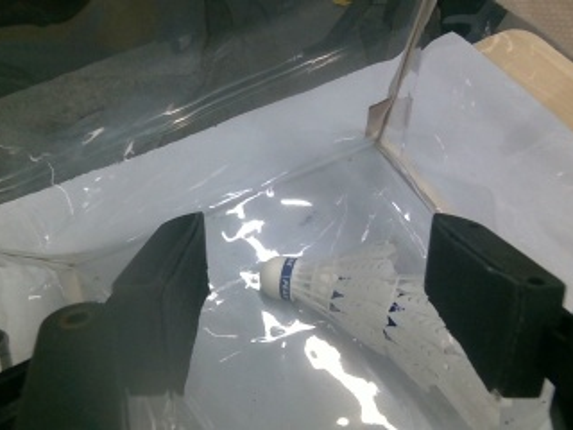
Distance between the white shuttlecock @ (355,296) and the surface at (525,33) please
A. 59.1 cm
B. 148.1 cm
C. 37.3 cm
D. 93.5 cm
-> C. 37.3 cm
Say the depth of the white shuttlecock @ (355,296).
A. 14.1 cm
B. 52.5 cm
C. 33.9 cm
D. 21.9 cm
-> D. 21.9 cm
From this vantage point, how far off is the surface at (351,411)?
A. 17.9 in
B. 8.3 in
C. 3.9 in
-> B. 8.3 in
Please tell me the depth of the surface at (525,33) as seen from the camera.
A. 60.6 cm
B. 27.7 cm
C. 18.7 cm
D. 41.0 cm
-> D. 41.0 cm
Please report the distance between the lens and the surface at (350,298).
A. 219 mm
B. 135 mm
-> A. 219 mm
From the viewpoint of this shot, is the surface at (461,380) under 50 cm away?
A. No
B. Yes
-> B. Yes
